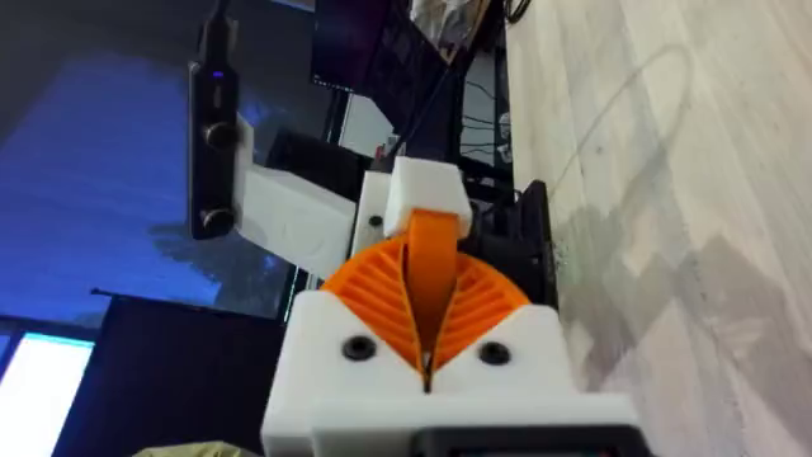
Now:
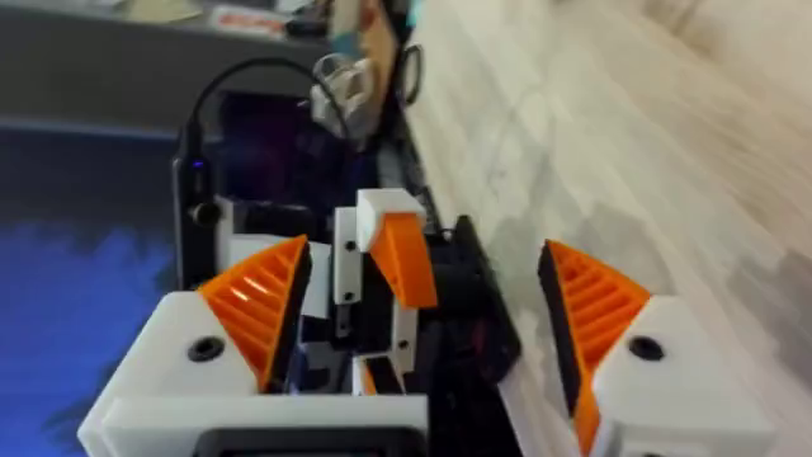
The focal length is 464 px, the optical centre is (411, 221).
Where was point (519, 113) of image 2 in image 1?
[644, 78]
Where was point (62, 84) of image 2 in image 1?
out of view
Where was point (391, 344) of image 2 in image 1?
hidden
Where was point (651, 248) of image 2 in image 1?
[777, 337]
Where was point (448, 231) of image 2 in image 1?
[517, 193]
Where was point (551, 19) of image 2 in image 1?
out of view
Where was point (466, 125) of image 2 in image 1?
[571, 70]
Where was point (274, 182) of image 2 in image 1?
[359, 72]
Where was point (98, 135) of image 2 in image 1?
out of view
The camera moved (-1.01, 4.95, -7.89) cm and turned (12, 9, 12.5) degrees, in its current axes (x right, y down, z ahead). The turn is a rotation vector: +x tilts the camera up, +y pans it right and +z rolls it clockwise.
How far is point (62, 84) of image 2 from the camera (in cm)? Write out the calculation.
In image 1: out of view, so can't triangulate
Estimated depth: about 257.3 cm
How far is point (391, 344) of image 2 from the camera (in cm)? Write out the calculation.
In image 1: hidden, so can't triangulate
Estimated depth: about 36.1 cm
